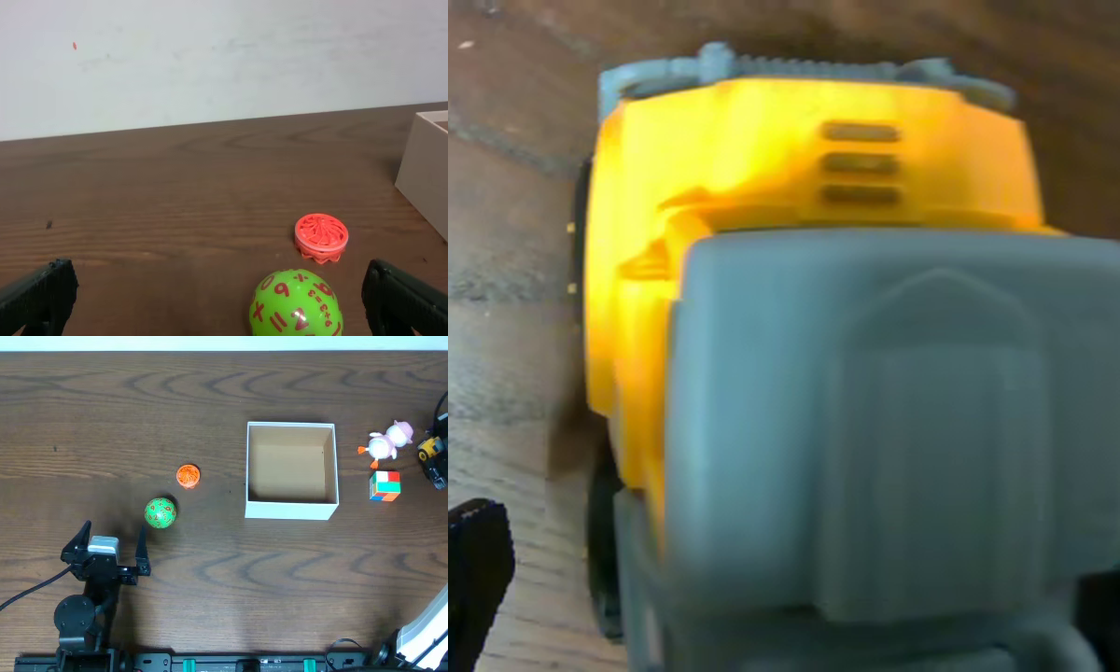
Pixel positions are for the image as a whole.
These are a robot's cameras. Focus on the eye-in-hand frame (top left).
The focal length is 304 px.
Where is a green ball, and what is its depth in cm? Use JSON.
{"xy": [296, 303], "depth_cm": 19.8}
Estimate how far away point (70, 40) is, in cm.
51.2
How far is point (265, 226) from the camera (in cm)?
35.0
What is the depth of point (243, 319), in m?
0.257
